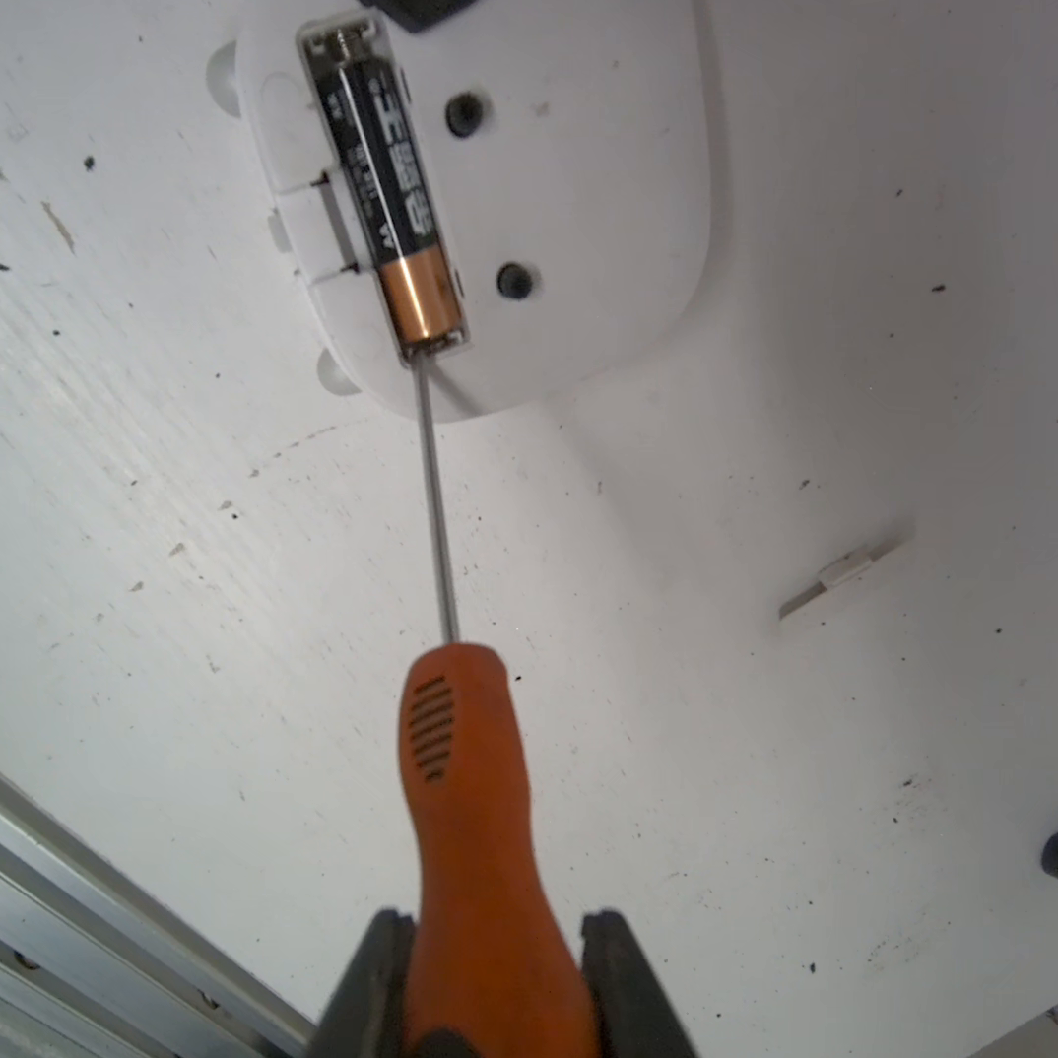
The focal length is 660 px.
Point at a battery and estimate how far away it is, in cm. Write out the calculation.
Location: (357, 86)
Endpoints: (352, 199), (423, 175)
Apparent size = sqrt((423 - 352)^2 + (199 - 175)^2) = 75 px
Physical size: about 1.4 cm
Distance = focal length * physical size / apparent size = 660 * 1.4 / 75 = 12.3 cm
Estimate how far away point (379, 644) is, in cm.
21.3
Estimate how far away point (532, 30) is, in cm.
12.3
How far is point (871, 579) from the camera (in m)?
0.25
